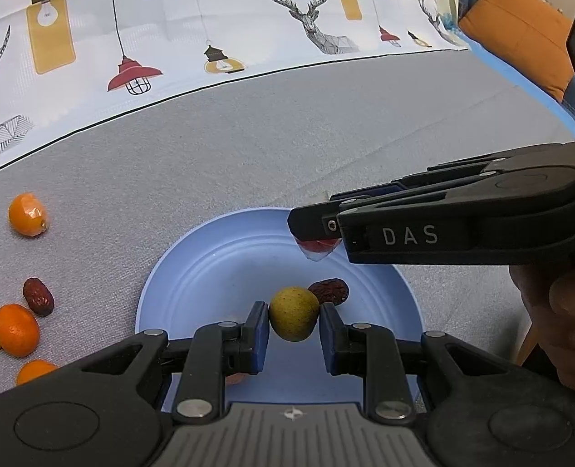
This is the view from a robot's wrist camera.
Seen from the camera, the red date at column 330, row 291 lies at a depth of 24 cm.
Relative to the camera, the wrapped orange fruit at column 27, row 215 sits at a depth of 22 cm.
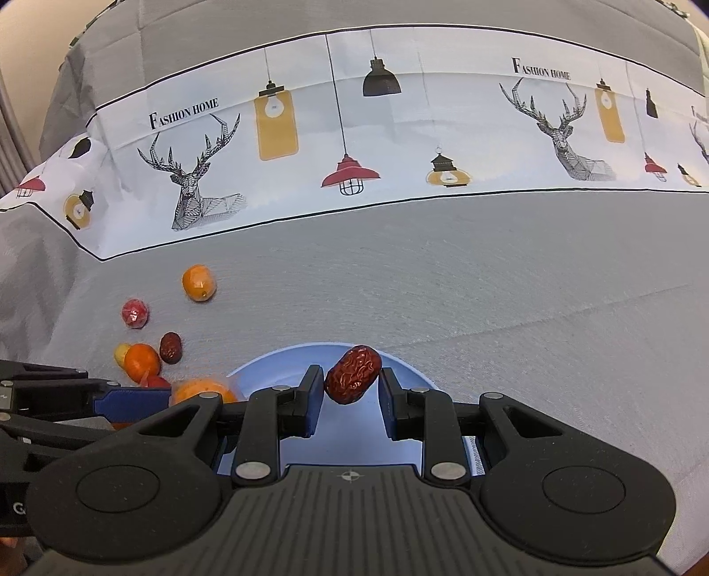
Seen from the camera, the wrinkled red date at column 353, row 375 lies at a depth of 14 cm.
Relative to the camera, pixel column 479, row 281 sits at a depth of 30 cm.
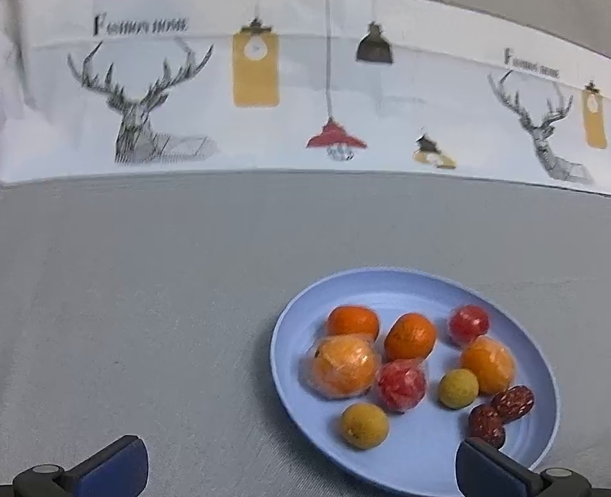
Seen from the camera, the blue plate at column 294, row 345 lies at a depth of 32 cm.
Relative to the camera, pixel column 303, row 384 sits at a depth of 30 cm.
